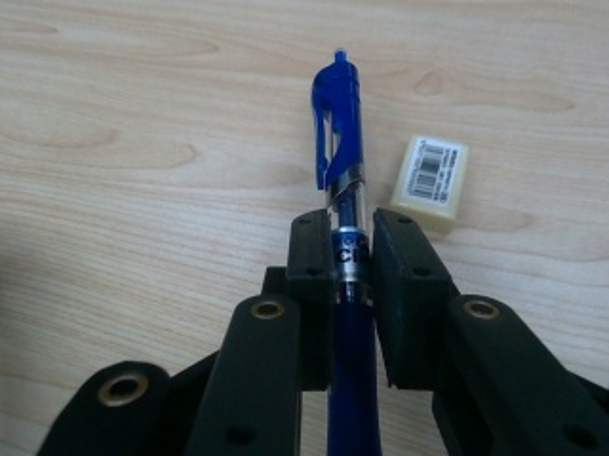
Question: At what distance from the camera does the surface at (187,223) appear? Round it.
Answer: The camera is separated from the surface at (187,223) by 16 centimetres.

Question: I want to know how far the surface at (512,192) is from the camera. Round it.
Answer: The surface at (512,192) is at a depth of 15 centimetres.

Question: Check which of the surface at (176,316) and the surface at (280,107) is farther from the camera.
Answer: Out of the surface at (176,316) and the surface at (280,107), the one further from the camera is the surface at (280,107).

